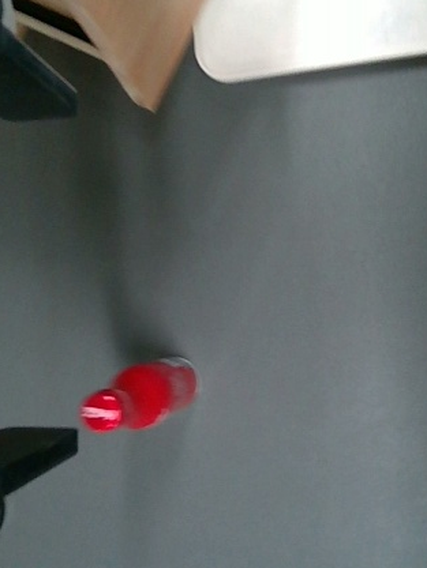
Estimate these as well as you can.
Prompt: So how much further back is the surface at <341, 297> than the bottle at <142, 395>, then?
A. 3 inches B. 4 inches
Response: B

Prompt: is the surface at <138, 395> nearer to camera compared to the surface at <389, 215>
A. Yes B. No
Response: A

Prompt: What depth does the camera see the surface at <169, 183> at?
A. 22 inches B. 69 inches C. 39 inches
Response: A

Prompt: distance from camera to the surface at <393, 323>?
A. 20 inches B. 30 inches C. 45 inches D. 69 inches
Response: A

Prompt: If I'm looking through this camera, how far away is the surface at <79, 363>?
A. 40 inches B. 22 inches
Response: B

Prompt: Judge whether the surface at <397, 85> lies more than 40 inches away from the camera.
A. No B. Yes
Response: A

